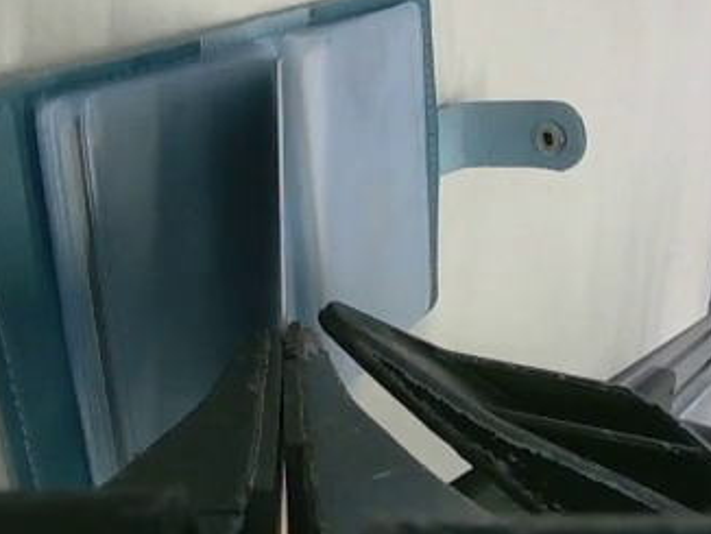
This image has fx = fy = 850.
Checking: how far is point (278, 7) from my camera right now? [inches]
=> Depth: 7.6 in.
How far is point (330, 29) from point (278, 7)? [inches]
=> Roughly 0.5 in.
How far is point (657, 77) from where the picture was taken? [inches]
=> It's roughly 18.5 in from the lens.
